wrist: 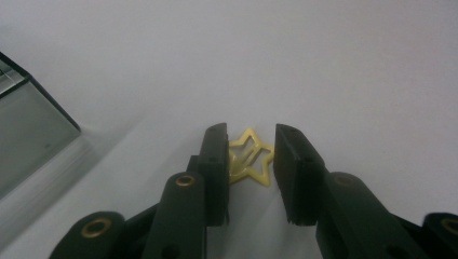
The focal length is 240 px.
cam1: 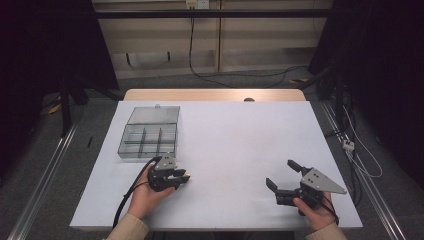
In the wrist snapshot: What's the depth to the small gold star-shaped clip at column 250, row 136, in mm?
117 millimetres

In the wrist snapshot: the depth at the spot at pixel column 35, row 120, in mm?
85 millimetres

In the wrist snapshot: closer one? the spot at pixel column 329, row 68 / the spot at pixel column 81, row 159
The spot at pixel column 81, row 159

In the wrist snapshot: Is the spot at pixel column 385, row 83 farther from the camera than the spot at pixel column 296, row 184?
Yes

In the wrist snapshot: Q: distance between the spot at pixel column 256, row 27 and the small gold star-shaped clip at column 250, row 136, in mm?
89 millimetres

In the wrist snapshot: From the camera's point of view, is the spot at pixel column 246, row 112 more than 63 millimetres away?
Yes

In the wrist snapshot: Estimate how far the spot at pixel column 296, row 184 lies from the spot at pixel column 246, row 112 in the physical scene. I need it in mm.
62 millimetres

